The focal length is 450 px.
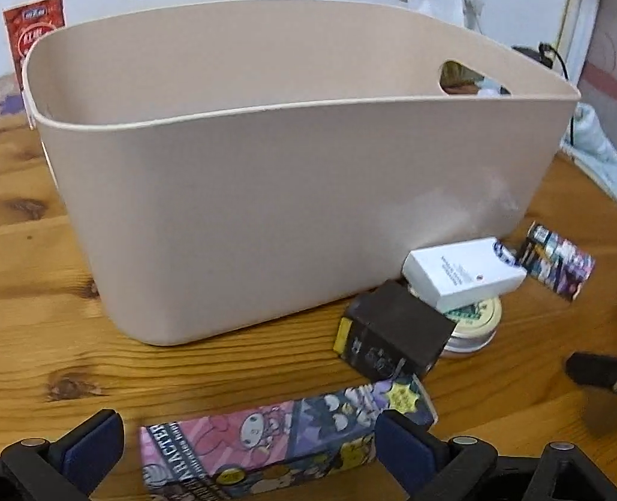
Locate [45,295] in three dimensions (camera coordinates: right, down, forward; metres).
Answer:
(-0.144, 0.022, 0.216)

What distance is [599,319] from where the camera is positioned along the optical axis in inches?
10.04

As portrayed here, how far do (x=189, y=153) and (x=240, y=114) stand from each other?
0.061 feet

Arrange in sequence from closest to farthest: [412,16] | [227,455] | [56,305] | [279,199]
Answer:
[227,455] → [279,199] → [56,305] → [412,16]

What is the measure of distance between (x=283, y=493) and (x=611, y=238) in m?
0.355

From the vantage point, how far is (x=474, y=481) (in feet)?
0.252

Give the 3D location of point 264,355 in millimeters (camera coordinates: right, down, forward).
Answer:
(-20, 49, 205)

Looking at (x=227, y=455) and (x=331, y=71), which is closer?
(x=227, y=455)

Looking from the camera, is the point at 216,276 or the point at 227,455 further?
the point at 216,276

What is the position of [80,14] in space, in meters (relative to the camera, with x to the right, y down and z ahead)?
(-0.307, -0.352, 0.515)

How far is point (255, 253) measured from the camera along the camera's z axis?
16.8 centimetres

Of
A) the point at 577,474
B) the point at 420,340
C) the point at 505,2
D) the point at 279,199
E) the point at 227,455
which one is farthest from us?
the point at 505,2

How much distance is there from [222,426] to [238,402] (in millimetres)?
43

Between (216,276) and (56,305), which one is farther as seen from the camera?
(56,305)

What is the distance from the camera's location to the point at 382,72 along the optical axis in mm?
372

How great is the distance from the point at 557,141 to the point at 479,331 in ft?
0.412

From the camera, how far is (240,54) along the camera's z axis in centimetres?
31.2

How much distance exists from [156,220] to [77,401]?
99mm

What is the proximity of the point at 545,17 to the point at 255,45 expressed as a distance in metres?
0.746

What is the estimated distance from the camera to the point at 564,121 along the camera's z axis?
221mm

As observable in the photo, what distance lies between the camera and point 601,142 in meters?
0.637

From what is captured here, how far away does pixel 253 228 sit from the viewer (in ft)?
0.522

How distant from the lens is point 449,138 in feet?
0.567
